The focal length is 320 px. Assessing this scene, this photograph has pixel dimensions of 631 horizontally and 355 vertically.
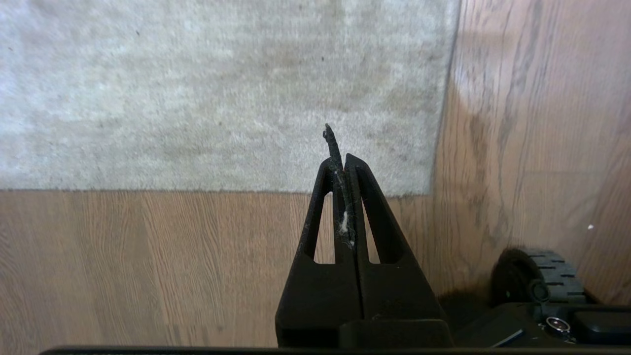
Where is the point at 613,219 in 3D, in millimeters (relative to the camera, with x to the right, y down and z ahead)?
(490, 60, 532)

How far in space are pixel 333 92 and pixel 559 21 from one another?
1.070 ft

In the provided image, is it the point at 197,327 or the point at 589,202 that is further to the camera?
the point at 197,327

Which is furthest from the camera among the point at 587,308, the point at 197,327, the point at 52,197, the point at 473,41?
the point at 197,327

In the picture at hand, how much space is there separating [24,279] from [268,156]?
539mm

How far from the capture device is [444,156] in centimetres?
50.4

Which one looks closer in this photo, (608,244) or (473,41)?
(473,41)

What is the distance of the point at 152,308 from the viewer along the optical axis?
605 mm

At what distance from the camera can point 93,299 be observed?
612 millimetres

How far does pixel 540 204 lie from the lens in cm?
52.6

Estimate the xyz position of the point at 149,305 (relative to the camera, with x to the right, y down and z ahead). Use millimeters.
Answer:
(-318, 230, 604)

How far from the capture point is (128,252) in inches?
22.42

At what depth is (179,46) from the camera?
17.75 inches

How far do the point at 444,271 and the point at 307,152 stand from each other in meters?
0.323

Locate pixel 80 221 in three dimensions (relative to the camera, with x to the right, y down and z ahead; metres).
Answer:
(-0.414, 0.067, 0.557)

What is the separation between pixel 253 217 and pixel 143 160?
7.68 inches

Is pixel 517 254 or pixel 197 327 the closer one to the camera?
pixel 517 254

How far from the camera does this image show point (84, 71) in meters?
0.465

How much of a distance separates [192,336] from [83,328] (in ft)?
0.727

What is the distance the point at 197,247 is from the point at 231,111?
0.247 metres

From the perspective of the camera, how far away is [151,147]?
497 mm

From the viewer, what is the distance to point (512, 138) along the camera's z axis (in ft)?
1.616

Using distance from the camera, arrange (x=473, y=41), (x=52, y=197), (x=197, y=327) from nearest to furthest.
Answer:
1. (x=473, y=41)
2. (x=52, y=197)
3. (x=197, y=327)
